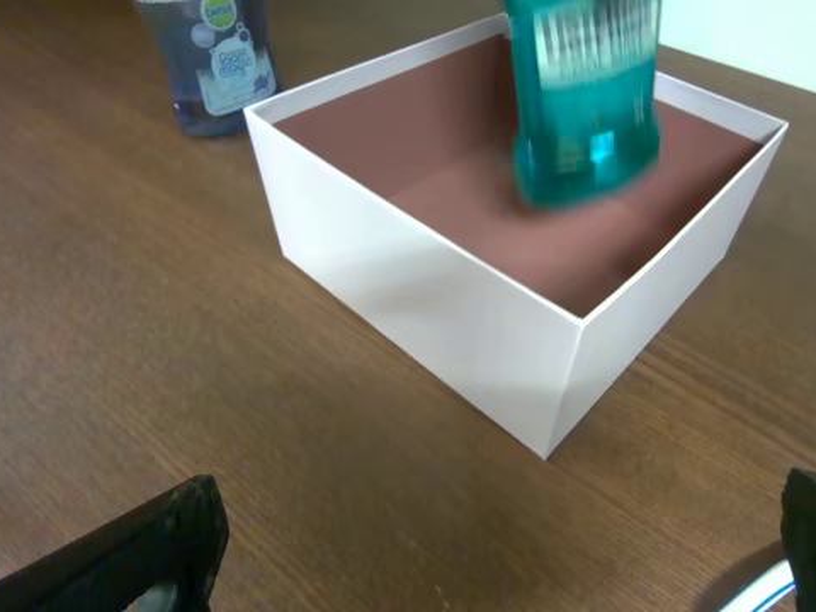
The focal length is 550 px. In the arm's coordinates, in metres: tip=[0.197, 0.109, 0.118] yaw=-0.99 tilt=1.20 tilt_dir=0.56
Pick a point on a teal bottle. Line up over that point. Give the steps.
Teal bottle: at (583, 41)
Going straight down, the gripper lands: below the image
Gap right in the image: about 0.037 m
Gap up in the image: about 0.202 m
Image right, in the arm's axes = (cos(yaw), sin(yaw)) = (cos(-0.99), sin(-0.99)) = (0.549, -0.836)
Image up, in the arm's axes = (-sin(yaw), cos(yaw)) = (0.836, 0.549)
Move = gap right * image right + gap up * image up = 0.037 * (0.549, -0.836) + 0.202 * (0.836, 0.549) = (0.189, 0.080) m
Goal = tip + move = (0.197, 0.109) + (0.189, 0.080) = (0.386, 0.189) m
Distance to move = sqrt(0.189^2 + 0.080^2) = 0.205 m
Lined up already (within 0.02 m)? 0.205 >= 0.02, so no
